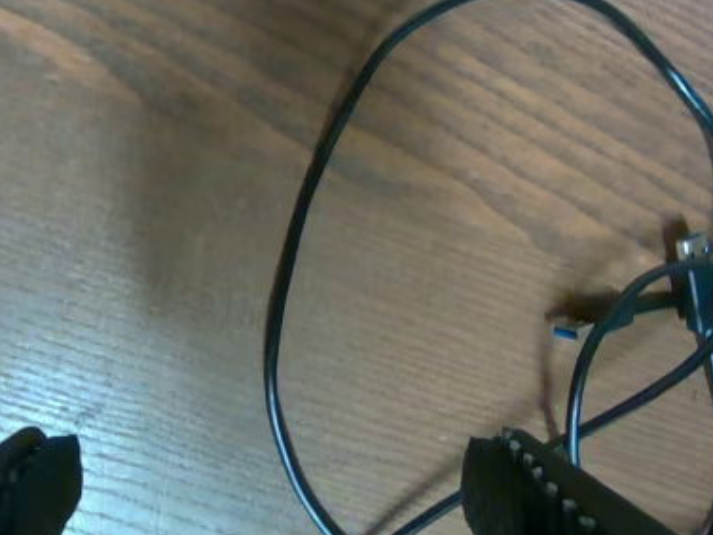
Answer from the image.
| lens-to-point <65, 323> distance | 20.0cm. |
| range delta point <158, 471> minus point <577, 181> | -5.4cm. |
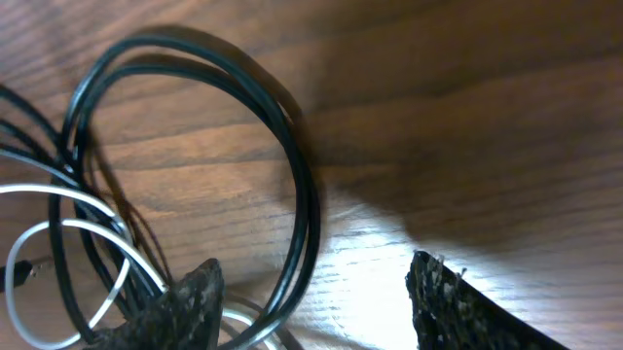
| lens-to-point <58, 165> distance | 16.2cm. |
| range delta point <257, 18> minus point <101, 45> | -2.8cm. |
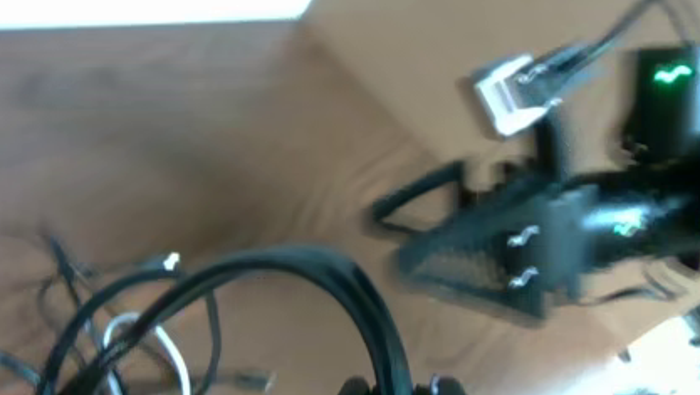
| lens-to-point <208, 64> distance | 74.6cm. |
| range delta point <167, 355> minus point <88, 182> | -7.2cm. |
